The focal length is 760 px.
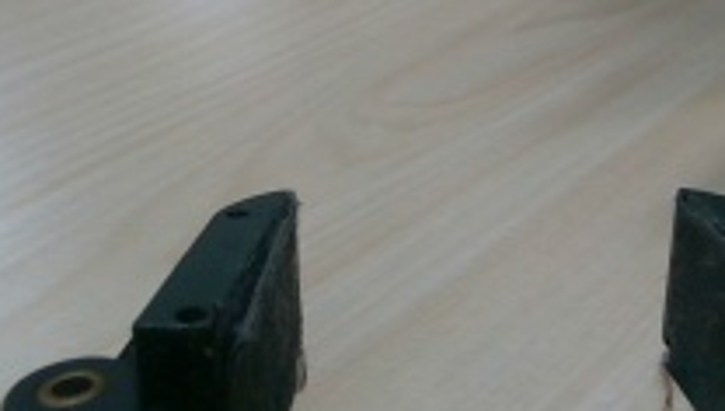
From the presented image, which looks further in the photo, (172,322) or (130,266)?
(130,266)

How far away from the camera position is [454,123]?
0.235 metres

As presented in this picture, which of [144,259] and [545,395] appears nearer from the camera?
[545,395]

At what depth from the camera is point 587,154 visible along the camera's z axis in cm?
22.0

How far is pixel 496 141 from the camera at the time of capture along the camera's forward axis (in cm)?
22.8

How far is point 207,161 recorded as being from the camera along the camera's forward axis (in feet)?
0.740

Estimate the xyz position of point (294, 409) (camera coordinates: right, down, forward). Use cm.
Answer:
(-1.4, 4.2, 16.0)

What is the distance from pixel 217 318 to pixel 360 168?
0.491 ft

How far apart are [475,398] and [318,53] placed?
0.152 metres

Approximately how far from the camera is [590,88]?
0.247 metres

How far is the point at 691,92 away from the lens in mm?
244

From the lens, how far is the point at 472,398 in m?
0.159

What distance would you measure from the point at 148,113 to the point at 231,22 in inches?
2.51

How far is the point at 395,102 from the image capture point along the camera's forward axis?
9.66 inches

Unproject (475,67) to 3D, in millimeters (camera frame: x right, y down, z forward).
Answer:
(40, -48, 260)

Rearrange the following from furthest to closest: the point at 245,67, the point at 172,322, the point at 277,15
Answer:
the point at 277,15, the point at 245,67, the point at 172,322

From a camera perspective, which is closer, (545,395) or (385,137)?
(545,395)

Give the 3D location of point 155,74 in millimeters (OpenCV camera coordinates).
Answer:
(-70, -45, 264)

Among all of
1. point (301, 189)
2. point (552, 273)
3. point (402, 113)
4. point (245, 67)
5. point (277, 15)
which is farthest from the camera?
point (277, 15)

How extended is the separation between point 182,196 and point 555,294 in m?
0.105

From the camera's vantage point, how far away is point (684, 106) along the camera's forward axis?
0.781ft

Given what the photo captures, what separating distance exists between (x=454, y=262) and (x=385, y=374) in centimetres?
3.8
